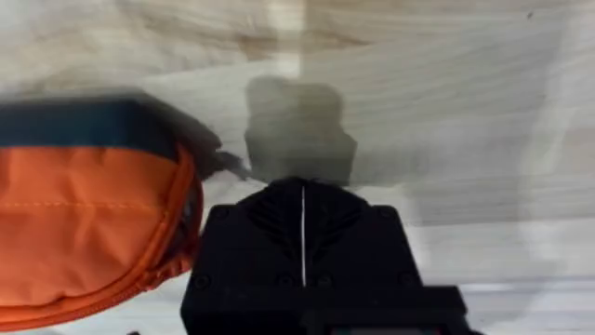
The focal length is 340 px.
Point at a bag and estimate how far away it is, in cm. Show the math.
Position in the image: (102, 194)
Endpoints: (101, 100), (101, 310)
Apparent span = 310 - 100 = 210 px
Actual span ~ 9.4 cm
Distance from the camera = focal length * actual span / apparent span = 340 * 9.4 / 210 = 15.2 cm
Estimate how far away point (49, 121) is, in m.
0.157
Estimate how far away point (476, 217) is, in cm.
21.9
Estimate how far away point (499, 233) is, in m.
0.230
